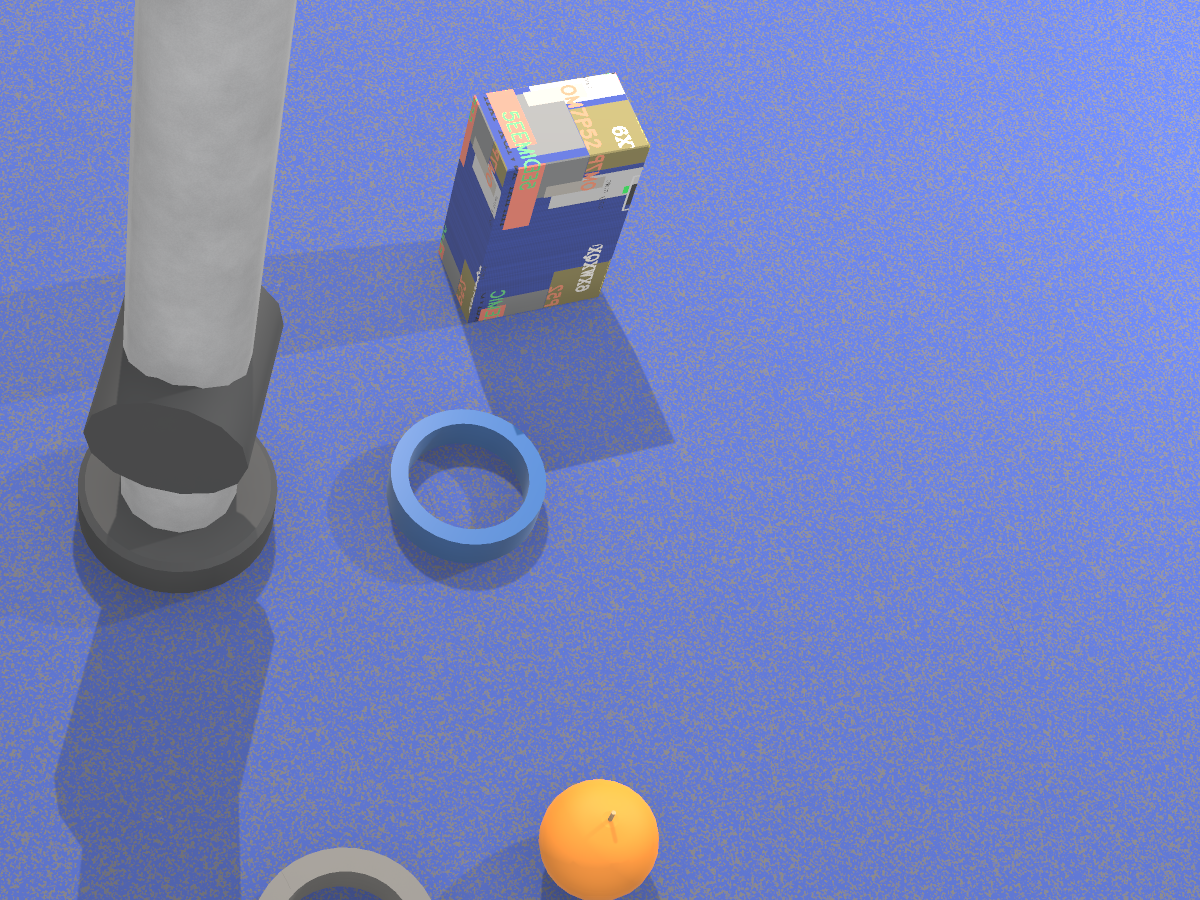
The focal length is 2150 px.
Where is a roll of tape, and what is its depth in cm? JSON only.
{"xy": [481, 436], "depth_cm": 136.7}
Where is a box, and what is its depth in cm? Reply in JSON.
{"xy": [541, 195], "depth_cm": 132.5}
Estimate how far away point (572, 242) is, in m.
1.385
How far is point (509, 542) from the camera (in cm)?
132.6
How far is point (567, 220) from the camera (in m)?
1.361
